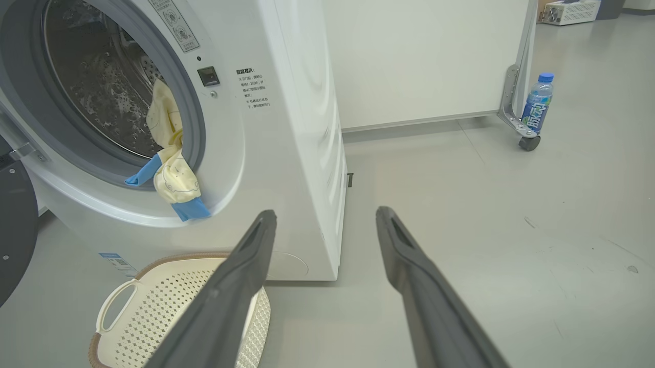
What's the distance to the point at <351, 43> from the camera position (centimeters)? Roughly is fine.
approximately 80 centimeters
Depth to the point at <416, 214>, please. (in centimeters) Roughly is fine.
approximately 69 centimeters
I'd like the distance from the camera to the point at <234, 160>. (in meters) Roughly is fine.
approximately 0.39 meters
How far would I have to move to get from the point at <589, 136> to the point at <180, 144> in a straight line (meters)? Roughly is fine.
approximately 1.20 meters
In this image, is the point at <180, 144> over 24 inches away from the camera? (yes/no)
no
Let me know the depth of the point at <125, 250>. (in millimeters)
approximately 567 millimeters
